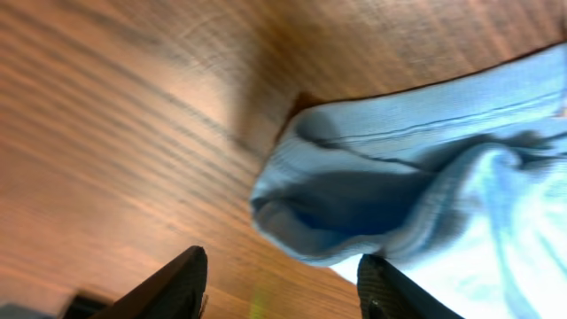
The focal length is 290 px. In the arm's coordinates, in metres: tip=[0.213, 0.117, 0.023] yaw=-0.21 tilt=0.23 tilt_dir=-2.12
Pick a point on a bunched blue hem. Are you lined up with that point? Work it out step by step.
Bunched blue hem: at (354, 195)
Spot straight below the gripper: (287, 203)
Offset right in the image ≈ 0.026 m
Offset up in the image ≈ 0.004 m
Image right, in the arm's axes = (cos(yaw), sin(yaw)) = (cos(-0.21), sin(-0.21)) = (0.978, -0.208)
Image up, in the arm's axes = (-sin(yaw), cos(yaw)) = (0.208, 0.978)
Move = offset right × image right + offset up × image up = 0.026 × (0.978, -0.208) + 0.004 × (0.208, 0.978) = (0.026, -0.001) m
New position = tip + move = (0.213, 0.117) + (0.026, -0.001) = (0.239, 0.116) m
Distance to move = √(0.026² + (-0.001)²) = 0.026 m
Lined up (within 0.02 m)? 0.026 ≥ 0.02, so no
